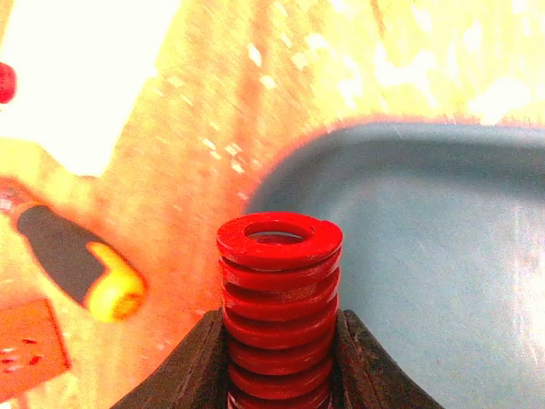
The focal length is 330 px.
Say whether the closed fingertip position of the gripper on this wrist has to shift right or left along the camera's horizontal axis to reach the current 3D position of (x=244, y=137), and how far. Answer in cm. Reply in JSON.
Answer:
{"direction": "left", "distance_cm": 2.0}

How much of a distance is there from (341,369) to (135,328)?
0.192 metres

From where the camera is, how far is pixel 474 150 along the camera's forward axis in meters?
0.141

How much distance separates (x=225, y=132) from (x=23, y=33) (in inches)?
7.29

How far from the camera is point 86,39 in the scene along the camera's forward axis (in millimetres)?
218

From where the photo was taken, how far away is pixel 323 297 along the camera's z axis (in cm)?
7.3

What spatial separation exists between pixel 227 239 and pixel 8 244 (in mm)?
303

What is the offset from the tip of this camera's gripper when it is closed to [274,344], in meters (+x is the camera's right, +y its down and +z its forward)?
(-0.002, -0.004, -0.024)

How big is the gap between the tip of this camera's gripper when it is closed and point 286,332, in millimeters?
25

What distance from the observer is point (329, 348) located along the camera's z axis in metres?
0.080

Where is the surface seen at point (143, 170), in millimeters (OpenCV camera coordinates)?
(-90, -25, 221)

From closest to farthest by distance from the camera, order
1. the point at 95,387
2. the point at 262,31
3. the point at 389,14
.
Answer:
1. the point at 389,14
2. the point at 262,31
3. the point at 95,387

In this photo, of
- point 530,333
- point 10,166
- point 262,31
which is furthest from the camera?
point 10,166

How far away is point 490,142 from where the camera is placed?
0.454 ft

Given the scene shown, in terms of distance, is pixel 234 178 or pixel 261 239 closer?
pixel 261 239

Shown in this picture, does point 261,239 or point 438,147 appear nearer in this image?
point 261,239

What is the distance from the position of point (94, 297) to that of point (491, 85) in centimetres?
22.8

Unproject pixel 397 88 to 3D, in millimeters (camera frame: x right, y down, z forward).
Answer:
(57, -57, 158)

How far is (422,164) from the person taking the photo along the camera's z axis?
5.97 inches

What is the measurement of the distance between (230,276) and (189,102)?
162mm

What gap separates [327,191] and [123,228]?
5.75 inches

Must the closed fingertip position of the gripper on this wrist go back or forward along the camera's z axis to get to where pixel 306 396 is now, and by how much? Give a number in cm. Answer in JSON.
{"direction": "back", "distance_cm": 1.7}

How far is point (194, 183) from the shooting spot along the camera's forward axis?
0.205 metres

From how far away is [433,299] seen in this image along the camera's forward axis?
0.501 ft

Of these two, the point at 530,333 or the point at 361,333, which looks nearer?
the point at 361,333

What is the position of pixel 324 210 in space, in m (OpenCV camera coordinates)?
(0.024, 0.001, 0.171)

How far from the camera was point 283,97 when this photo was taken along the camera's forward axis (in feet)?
0.592
